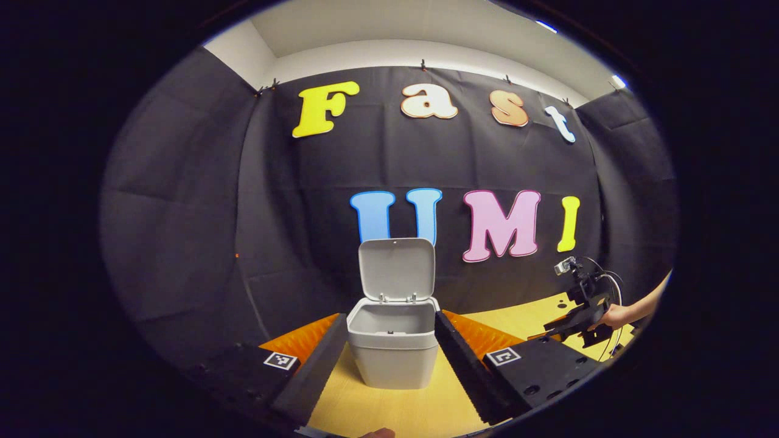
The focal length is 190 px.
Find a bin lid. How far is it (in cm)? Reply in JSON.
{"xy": [396, 259], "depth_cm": 47.6}
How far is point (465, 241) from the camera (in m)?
0.697
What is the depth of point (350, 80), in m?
0.652
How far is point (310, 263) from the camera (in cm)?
74.2
